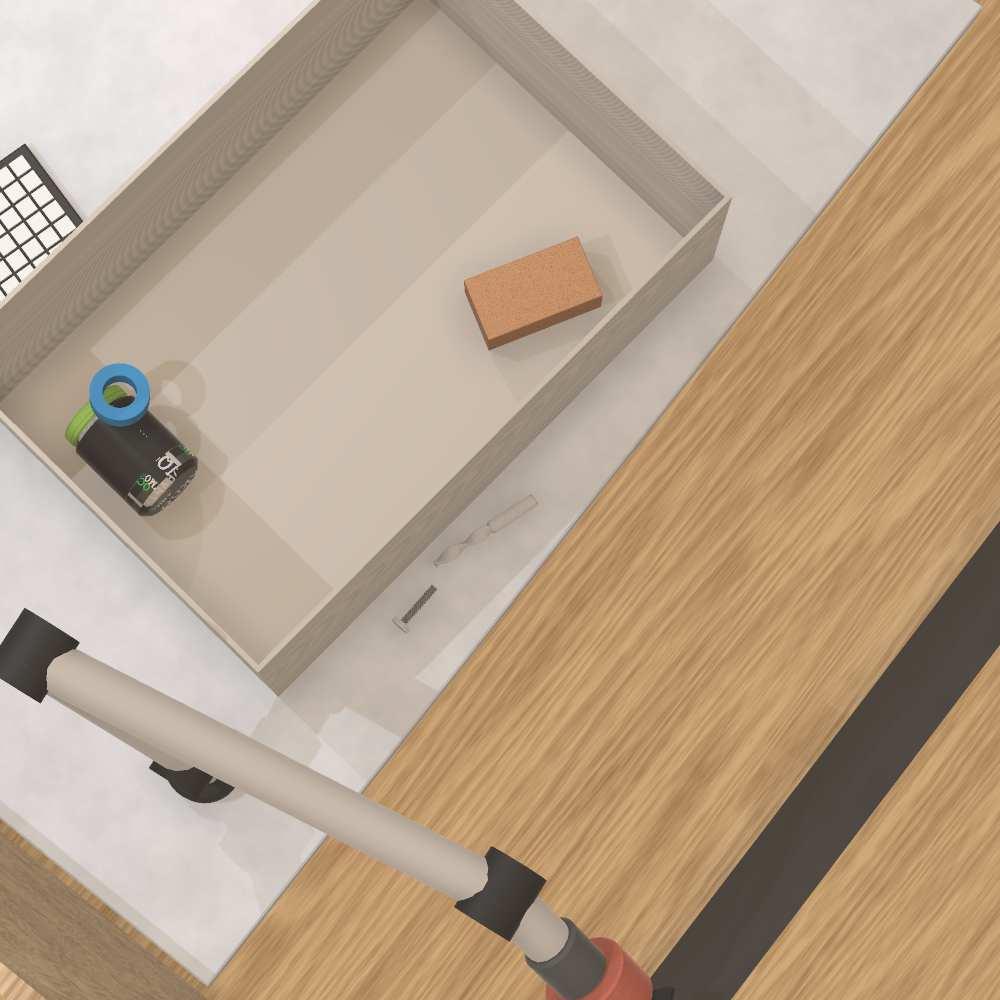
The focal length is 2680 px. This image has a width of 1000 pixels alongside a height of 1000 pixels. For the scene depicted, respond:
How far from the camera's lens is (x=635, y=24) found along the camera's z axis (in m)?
2.666

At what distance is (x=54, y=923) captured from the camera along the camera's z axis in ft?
9.085

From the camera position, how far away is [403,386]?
2.600 meters

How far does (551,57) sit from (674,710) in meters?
1.071

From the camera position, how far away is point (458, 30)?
266.2cm

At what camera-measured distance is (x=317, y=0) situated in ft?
8.003

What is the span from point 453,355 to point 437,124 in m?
0.234

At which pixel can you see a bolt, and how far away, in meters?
(414, 610), 2.554 meters

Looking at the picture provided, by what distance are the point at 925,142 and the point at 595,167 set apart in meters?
0.923

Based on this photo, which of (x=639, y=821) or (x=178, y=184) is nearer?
(x=178, y=184)

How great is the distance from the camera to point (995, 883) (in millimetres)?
3274

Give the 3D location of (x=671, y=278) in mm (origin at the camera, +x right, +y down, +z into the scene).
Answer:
(160, -206, 2498)

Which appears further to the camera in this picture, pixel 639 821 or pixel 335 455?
pixel 639 821

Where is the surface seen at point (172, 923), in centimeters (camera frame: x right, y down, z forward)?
(-30.7, 39.7, 251.6)

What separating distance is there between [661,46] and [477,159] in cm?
21.7

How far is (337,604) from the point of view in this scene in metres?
2.399

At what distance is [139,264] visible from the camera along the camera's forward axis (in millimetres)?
2614
